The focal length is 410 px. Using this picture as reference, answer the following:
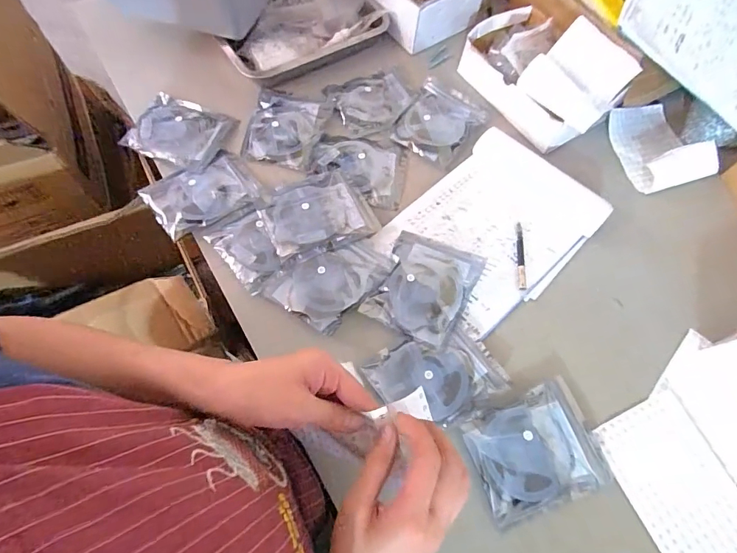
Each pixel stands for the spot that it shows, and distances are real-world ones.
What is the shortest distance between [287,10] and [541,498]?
0.842 meters

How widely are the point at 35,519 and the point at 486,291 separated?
509 mm

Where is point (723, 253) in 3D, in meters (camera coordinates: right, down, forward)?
(0.527, -0.034, 0.613)

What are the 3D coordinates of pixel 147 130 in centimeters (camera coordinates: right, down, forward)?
(-36.0, -23.7, 67.2)

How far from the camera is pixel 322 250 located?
57.7cm

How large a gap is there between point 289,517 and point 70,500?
0.490ft

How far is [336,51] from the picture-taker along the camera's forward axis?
722 millimetres

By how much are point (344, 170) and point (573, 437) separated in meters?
0.479

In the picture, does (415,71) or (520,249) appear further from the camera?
(415,71)

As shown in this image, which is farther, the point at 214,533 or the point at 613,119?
the point at 613,119

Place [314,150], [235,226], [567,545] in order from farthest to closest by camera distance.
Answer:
1. [314,150]
2. [235,226]
3. [567,545]

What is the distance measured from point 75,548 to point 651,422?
58.7cm

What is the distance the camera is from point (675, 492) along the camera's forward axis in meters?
0.483

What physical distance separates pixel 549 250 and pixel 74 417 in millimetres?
576

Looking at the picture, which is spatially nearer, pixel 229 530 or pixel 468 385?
pixel 229 530

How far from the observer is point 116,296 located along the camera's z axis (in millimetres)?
645

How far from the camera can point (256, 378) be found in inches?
12.57

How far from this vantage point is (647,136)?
69.9 centimetres

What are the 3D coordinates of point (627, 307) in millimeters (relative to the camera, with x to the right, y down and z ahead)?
(365, 44, 582)

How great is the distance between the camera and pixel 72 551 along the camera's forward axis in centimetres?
17.9

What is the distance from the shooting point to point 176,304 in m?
0.678

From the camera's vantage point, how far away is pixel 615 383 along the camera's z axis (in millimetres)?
536

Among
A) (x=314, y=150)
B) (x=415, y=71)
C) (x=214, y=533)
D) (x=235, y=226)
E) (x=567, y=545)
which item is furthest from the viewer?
(x=415, y=71)
